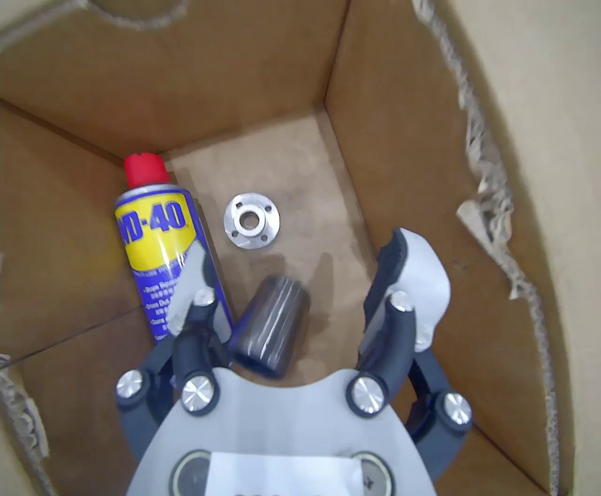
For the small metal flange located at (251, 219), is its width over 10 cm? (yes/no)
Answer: no
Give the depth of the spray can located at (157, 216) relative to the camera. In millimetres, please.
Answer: It's about 170 mm away.
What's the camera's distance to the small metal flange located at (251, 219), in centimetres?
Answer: That's 23.0 cm.
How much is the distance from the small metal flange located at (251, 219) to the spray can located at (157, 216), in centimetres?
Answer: Roughly 8.6 cm.
